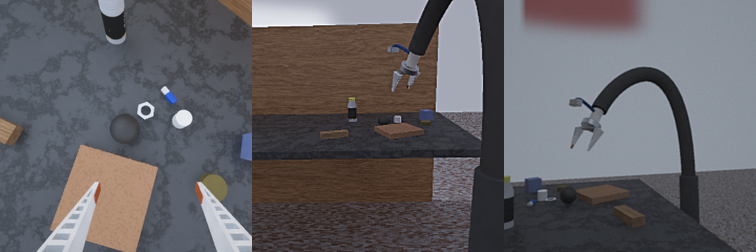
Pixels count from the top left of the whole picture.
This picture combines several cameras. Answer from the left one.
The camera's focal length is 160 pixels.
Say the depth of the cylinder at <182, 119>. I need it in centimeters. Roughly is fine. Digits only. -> 30
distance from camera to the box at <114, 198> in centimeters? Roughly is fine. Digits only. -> 29
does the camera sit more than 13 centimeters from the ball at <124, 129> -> yes
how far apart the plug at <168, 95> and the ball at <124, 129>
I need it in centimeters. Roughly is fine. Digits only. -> 13
